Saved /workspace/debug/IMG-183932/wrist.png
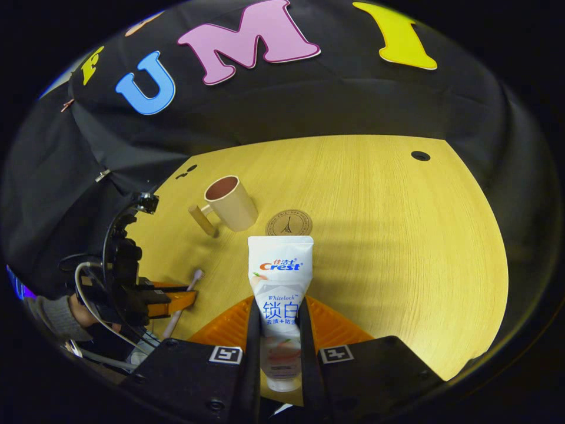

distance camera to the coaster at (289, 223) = 13.9in
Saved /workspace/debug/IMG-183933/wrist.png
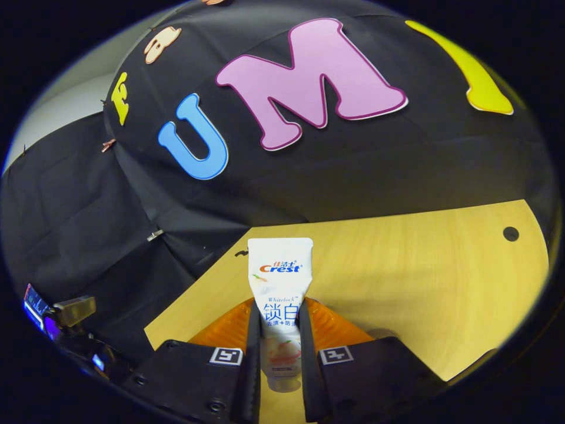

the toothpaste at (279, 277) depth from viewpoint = 5.1in
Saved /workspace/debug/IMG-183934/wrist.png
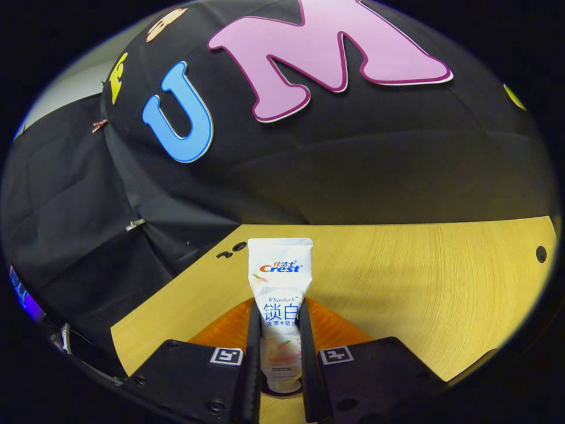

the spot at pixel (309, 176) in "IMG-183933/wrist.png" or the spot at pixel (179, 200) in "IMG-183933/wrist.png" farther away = the spot at pixel (179, 200) in "IMG-183933/wrist.png"
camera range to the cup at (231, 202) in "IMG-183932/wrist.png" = 13.3in
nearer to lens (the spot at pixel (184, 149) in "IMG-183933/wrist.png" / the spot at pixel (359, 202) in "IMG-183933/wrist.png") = the spot at pixel (359, 202) in "IMG-183933/wrist.png"
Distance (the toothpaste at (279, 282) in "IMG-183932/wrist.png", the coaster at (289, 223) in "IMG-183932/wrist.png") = 9.0in
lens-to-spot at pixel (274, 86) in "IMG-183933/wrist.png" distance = 13.3in
